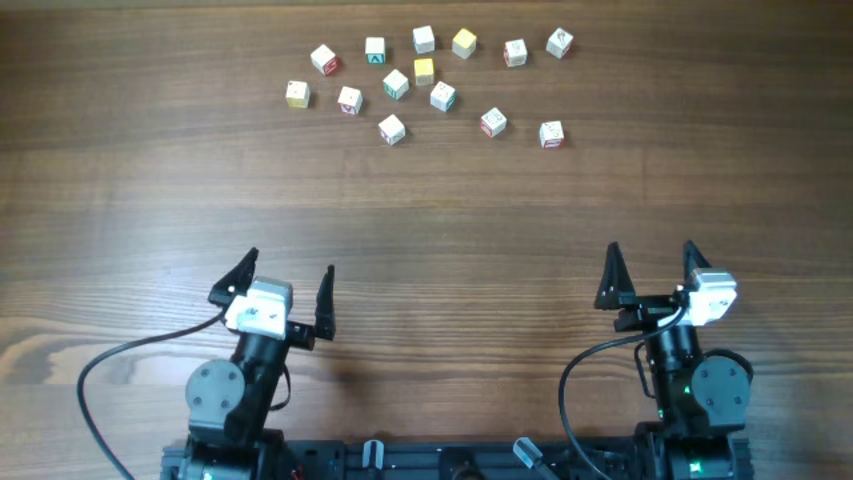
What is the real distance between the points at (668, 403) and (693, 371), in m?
0.086
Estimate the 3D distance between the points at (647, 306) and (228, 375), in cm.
44.7
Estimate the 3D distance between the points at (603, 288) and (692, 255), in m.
0.117
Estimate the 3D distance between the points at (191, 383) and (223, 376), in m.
0.031
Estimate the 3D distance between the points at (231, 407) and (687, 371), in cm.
44.7
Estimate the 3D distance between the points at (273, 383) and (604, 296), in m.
0.393
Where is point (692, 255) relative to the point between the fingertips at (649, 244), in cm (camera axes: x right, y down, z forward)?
5.0, 1.3, -0.5
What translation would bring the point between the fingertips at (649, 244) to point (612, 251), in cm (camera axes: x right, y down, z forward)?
-5.1, 0.8, -1.7
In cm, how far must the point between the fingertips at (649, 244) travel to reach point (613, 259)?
5.9
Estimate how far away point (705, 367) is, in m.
0.591
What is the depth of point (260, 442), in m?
0.640
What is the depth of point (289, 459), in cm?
73.9
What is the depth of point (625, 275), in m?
0.692
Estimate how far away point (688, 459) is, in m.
0.628
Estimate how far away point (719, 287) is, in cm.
69.5
